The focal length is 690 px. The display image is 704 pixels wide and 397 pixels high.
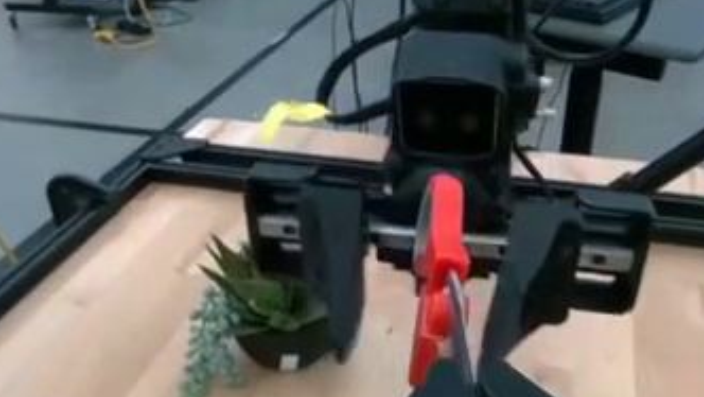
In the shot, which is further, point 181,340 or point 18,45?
point 18,45

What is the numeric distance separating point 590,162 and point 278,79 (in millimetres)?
2779

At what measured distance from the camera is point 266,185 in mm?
323

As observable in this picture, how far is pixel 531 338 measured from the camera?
551mm

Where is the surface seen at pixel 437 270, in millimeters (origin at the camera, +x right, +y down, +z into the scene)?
(22, 19, 173)

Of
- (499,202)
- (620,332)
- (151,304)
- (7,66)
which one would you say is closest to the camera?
(499,202)

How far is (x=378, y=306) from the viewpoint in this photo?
0.597 meters

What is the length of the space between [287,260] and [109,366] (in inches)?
11.42

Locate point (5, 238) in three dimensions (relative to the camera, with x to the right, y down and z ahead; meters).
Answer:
(-1.142, 0.139, 2.339)

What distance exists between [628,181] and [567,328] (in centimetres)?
18.1

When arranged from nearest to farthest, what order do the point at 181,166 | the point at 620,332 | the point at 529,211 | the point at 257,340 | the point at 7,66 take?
the point at 529,211
the point at 257,340
the point at 620,332
the point at 181,166
the point at 7,66

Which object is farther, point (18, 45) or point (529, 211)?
point (18, 45)

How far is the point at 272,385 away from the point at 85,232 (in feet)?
1.000

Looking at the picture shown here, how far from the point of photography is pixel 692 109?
2864 mm

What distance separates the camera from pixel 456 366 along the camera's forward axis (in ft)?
0.328

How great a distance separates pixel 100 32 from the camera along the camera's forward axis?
408.4cm

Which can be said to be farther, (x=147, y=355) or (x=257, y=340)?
(x=147, y=355)

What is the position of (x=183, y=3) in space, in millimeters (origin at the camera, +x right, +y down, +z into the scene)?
(-1087, -1258, 4683)

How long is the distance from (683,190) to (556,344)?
0.306 metres

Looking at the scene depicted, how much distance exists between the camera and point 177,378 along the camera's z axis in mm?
533

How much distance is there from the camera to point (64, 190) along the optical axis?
756 millimetres

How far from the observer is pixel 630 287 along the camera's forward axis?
0.964ft

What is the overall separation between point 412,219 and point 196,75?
11.087 ft
